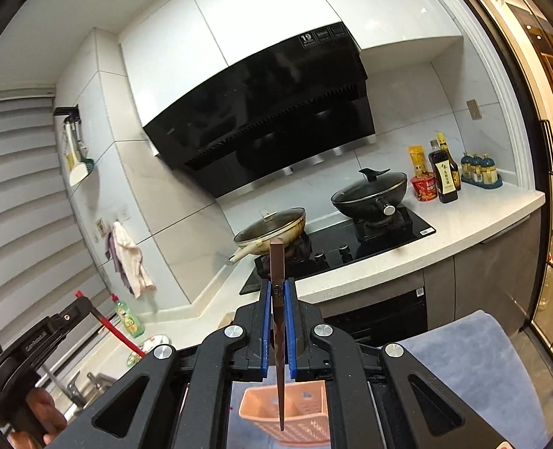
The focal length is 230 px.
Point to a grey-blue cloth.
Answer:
(473, 370)

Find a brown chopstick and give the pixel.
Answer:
(278, 337)

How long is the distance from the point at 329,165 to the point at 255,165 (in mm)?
373

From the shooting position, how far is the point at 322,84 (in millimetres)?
700

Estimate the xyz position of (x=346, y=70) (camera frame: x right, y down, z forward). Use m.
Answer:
(0.245, -0.549, 0.650)

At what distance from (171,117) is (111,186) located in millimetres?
362

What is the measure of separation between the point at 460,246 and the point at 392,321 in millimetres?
341

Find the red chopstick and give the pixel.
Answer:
[119,334]

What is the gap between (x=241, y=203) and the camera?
126.6cm

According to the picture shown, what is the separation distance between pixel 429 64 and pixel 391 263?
1.129 meters

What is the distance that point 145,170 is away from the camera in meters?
0.801

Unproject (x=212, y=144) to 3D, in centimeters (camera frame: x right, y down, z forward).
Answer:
(-26.3, -32.8, 87.7)

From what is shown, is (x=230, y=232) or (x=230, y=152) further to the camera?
(x=230, y=232)

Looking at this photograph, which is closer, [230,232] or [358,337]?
[358,337]

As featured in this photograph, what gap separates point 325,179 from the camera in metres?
1.135

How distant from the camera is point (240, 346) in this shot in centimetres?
6.9

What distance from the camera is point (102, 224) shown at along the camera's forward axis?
79.8 centimetres

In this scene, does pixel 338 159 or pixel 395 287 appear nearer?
pixel 395 287

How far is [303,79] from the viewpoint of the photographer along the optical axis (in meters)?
0.690

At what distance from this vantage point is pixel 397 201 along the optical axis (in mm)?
743
